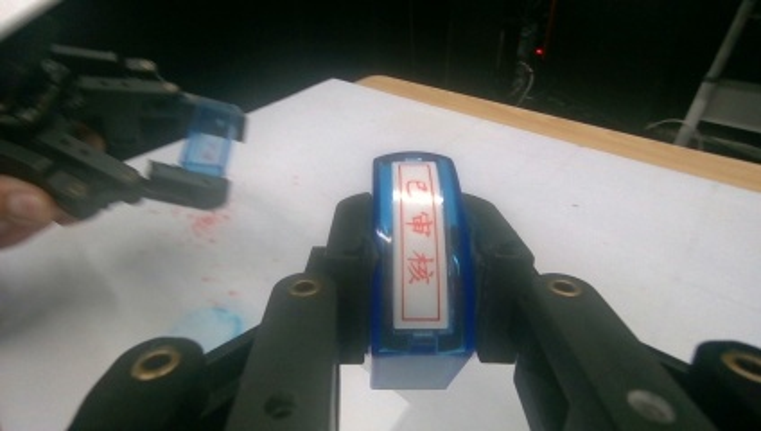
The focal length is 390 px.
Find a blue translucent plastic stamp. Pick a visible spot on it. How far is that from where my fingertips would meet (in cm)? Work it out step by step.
Where the fingertips would meet: at (410, 238), depth ≈ 11.2 cm
Blue translucent plastic stamp: at (424, 290), depth ≈ 8.4 cm
Forward = object depth - fingertip depth = 8.4 - 11.2 = -2.8 cm
Right of the fingertips ≈ 0.1 cm
Down from the fingertips ≈ 1.0 cm
Distance = sqrt(forward^2 + right^2 + down^2) = sqrt((-2.8)^2 + 0.1^2 + 1.0^2) = 3.0 cm
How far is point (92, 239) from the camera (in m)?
0.342
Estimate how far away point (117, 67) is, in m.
0.227
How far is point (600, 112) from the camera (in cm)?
166.5
